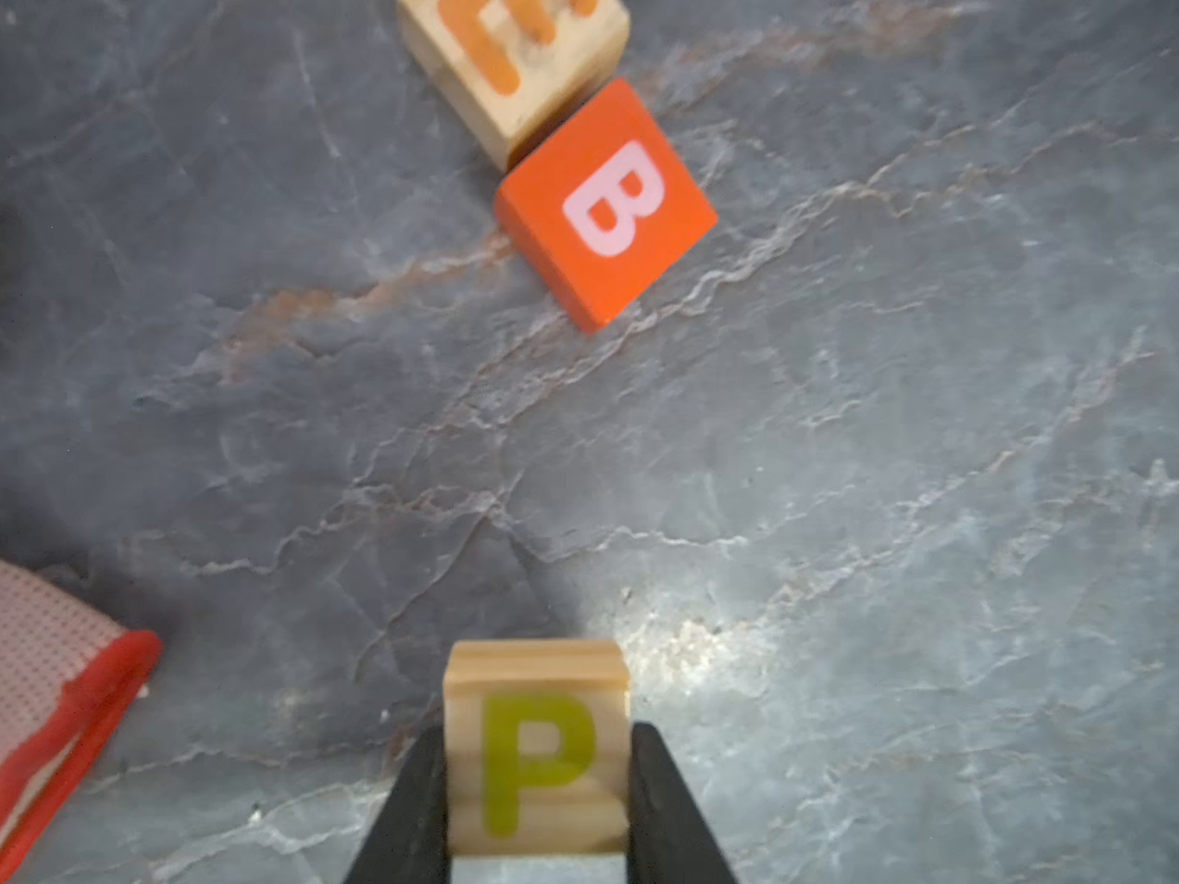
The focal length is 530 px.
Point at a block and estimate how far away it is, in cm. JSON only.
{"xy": [534, 697], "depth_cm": 8.1}
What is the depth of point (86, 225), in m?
0.096
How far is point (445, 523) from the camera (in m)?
0.109
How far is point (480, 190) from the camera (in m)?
0.104
